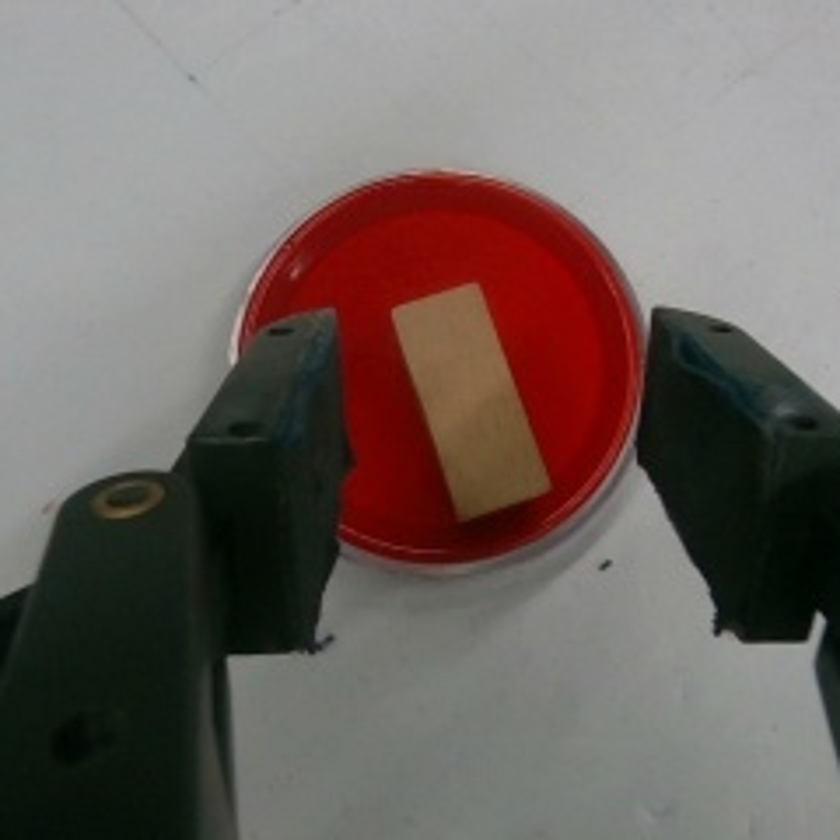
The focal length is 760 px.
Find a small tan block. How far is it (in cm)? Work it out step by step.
Position in the image: (474, 400)
Edges: (435, 297), (505, 506)
Size in the image = sqrt((505 - 435)**2 + (506 - 297)**2) = 220 px
Real size ~ 3.4 cm
Depth = focal length * real size / size in the image = 760 * 3.4 / 220 = 11.7 cm
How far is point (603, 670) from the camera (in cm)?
14.6
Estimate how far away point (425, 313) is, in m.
0.119
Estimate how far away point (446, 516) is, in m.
0.137
